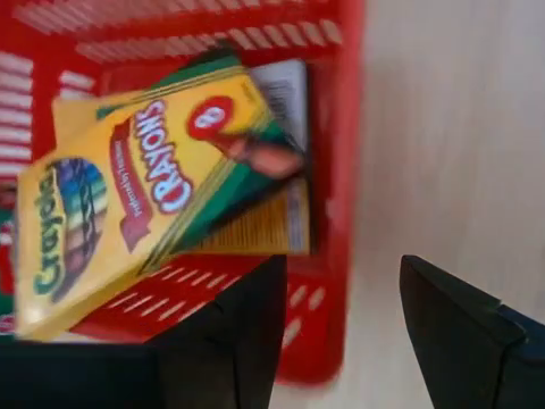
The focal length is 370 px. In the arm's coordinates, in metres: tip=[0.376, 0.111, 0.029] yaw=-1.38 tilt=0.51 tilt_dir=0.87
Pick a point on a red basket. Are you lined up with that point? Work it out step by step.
Red basket: pixel (333, 135)
Spot straight below the gripper: (367, 259)
Gap right in the picture ≈ -0.011 m
Gap up in the picture ≈ 0.049 m
Picture right, in the arm's axes = (cos(yaw), sin(yaw)) = (cos(-1.38), sin(-1.38)) = (0.190, -0.982)
Picture up, in the arm's axes = (-sin(yaw), cos(yaw)) = (0.982, 0.190)
Move = gap right × picture right + gap up × picture up = -0.011 × (0.190, -0.982) + 0.049 × (0.982, 0.190) = (0.046, 0.020) m
Target = tip + move = (0.376, 0.111) + (0.046, 0.020) = (0.422, 0.131) m
Length of the move = √(0.046² + 0.020²) = 0.050 m
Lined up (within 0.02 m)? 0.050 ≥ 0.02, so no
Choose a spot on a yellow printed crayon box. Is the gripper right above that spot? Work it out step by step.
Yellow printed crayon box: pixel (136, 194)
Spot straight below the gripper: (367, 259)
Gap right in the picture ≈ -0.068 m
Gap up in the picture ≈ 0.024 m
Picture right, in the arm's axes = (cos(yaw), sin(yaw)) = (cos(-1.38), sin(-1.38)) = (0.190, -0.982)
Picture up, in the arm's axes = (-sin(yaw), cos(yaw)) = (0.982, 0.190)
Move = gap right × picture right + gap up × picture up = -0.068 × (0.190, -0.982) + 0.024 × (0.982, 0.190) = (0.011, 0.071) m
Target = tip + move = (0.376, 0.111) + (0.011, 0.071) = (0.387, 0.182) m
Length of the move = √(0.011² + 0.071²) = 0.072 m
Lined up (within 0.02 m)? 0.072 ≥ 0.02, so no
